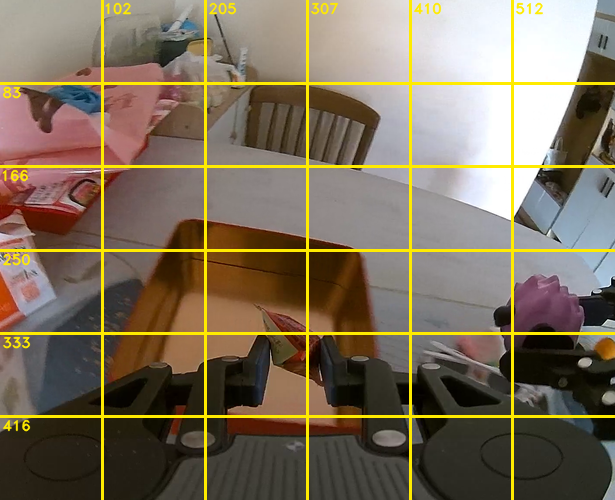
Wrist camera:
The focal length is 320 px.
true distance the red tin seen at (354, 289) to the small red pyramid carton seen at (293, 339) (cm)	17.2
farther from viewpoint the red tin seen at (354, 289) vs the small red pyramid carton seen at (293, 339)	red tin
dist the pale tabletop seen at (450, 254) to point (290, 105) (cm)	81.7
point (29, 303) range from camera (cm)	21.9
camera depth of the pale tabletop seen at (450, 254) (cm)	47.0
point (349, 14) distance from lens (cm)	90.3
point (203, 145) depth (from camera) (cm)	56.8
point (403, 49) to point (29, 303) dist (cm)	123.2
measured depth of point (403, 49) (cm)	97.2
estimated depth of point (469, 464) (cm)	4.5
